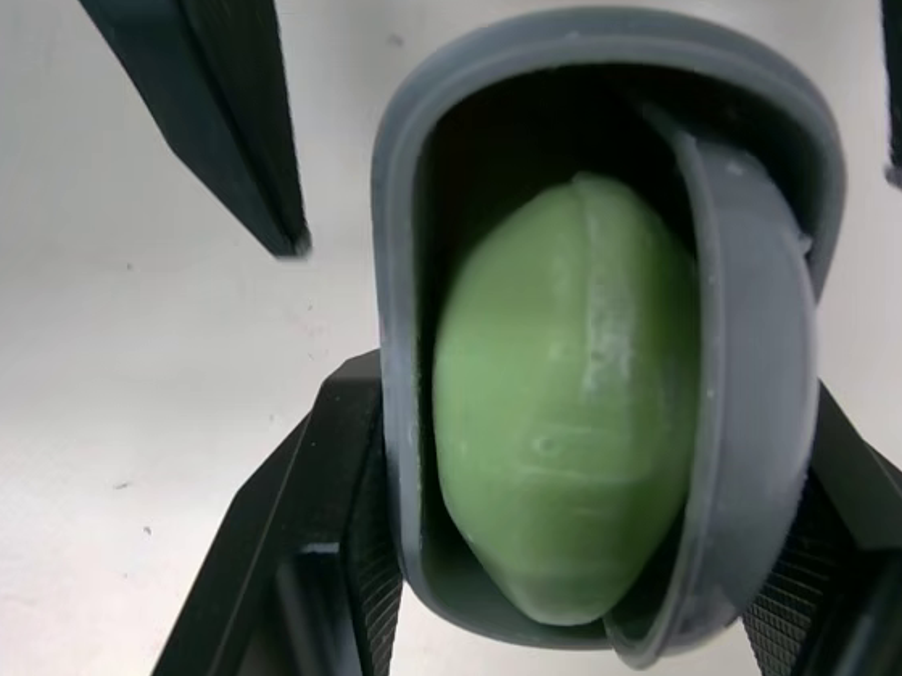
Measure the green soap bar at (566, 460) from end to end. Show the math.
True span ~ 4.3 cm
Opposite edges: (566, 185), (566, 625)
Span in the image = 625 - 185 = 440 px
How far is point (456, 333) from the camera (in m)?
0.06
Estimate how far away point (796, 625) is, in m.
0.06
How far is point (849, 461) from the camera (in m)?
0.06
